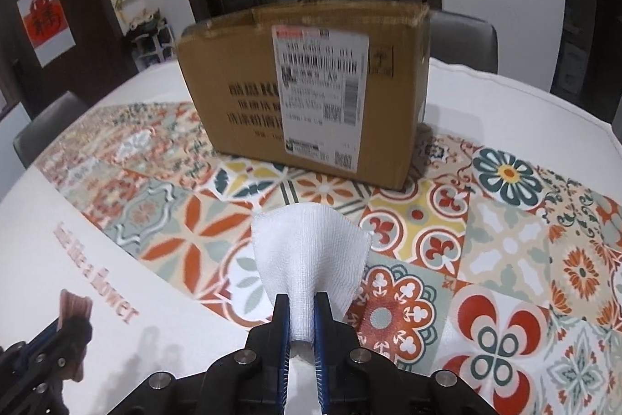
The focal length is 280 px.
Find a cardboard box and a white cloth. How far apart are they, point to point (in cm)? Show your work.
Cardboard box: pixel (267, 72), depth ~ 20.5 cm
White cloth: pixel (307, 247), depth ~ 13.7 cm
Difference across the image ~ 14.1 cm
Depth difference = 20.5 - 13.7 = 6.8 cm
Total distance = sqrt(difference across the image**2 + depth difference**2) = sqrt(14.1**2 + 6.8**2) = 15.7 cm
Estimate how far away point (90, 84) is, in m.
1.41
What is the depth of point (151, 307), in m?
0.21
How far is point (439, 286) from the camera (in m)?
0.19
